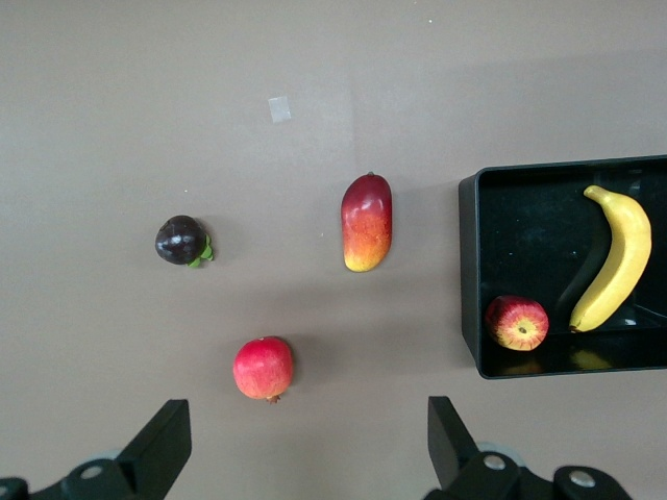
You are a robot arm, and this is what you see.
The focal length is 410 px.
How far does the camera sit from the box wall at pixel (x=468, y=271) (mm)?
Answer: Estimated at 491 mm.
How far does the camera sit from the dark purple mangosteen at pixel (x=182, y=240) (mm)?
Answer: Estimated at 491 mm.
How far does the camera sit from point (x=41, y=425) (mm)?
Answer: Estimated at 594 mm.
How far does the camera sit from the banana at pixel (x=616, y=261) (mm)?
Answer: Estimated at 510 mm.
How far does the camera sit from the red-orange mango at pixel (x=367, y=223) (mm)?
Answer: Estimated at 479 mm.
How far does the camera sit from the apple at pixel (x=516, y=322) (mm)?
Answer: Estimated at 488 mm.
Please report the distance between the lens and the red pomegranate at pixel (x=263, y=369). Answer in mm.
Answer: The camera is 501 mm from the red pomegranate at pixel (x=263, y=369).
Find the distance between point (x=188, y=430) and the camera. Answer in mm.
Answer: I'd say 152 mm.
